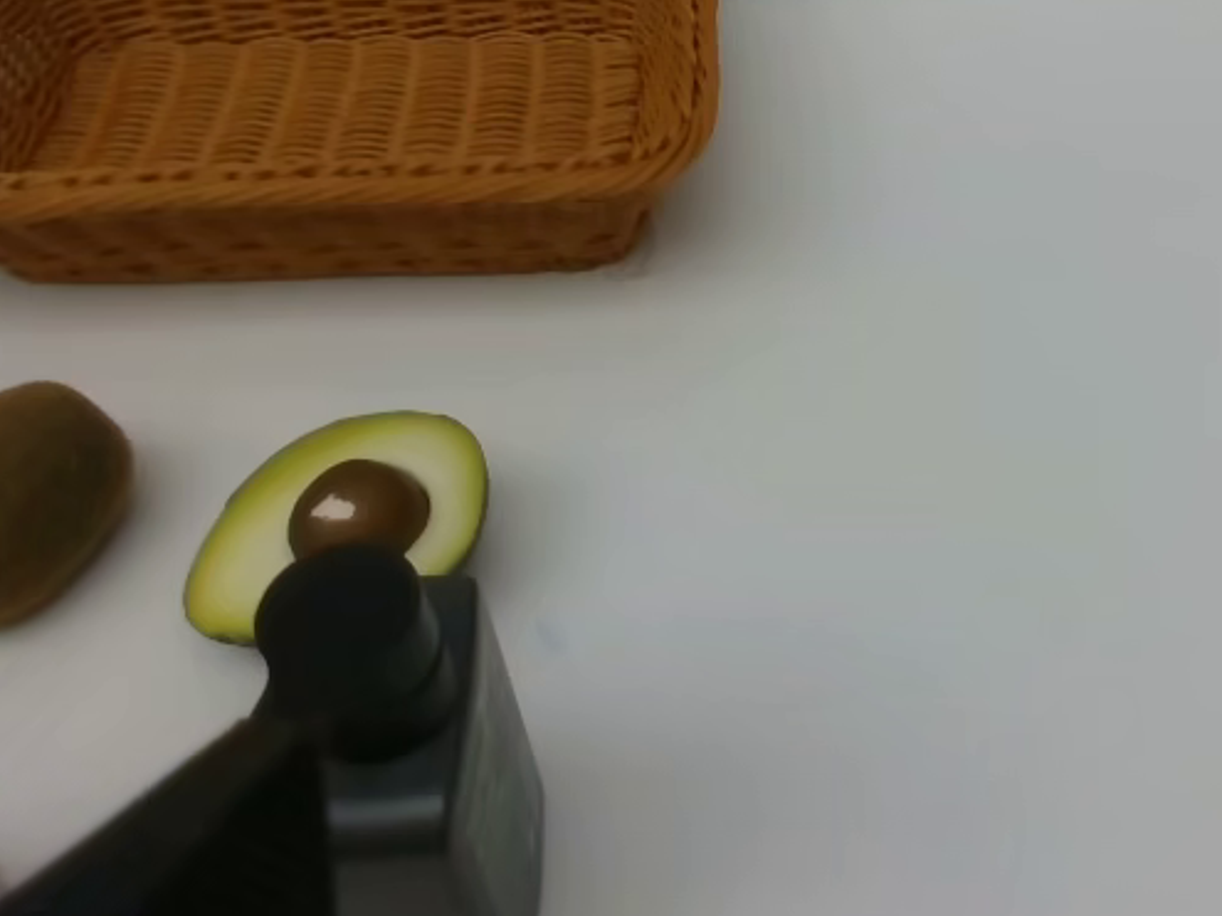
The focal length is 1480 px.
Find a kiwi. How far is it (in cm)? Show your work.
Location: (43, 499)
Opposite edges: (64, 386), (64, 593)
Apparent size = 593 - 386 = 207 px
Real size ≈ 6.5 cm
Depth = focal length × real size / apparent size = 1480 × 6.5 / 207 = 46.5 cm
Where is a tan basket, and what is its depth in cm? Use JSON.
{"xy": [339, 82], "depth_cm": 62.8}
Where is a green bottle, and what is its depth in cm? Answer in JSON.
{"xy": [418, 783], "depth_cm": 30.2}
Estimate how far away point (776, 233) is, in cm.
56.6
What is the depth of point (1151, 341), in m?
0.52
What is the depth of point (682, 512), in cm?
47.5
